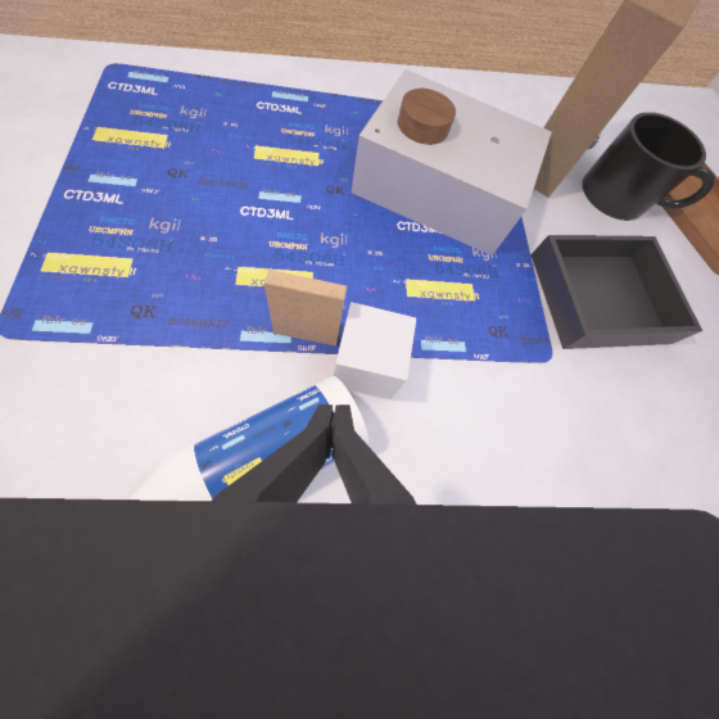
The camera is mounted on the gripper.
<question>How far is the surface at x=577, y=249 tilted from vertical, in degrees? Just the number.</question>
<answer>1</answer>
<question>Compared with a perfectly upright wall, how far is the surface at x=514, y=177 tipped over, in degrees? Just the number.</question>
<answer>90</answer>
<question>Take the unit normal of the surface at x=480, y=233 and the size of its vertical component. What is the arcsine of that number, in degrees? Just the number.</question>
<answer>0</answer>
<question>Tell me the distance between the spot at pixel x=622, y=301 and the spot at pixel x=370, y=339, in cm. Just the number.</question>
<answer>28.9</answer>
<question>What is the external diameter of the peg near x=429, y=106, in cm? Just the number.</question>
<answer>4.9</answer>
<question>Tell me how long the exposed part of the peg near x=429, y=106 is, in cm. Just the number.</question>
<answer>1.8</answer>
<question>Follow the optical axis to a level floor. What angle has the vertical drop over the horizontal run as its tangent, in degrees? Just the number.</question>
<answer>67</answer>
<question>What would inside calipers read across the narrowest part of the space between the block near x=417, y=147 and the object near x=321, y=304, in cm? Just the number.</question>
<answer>15.5</answer>
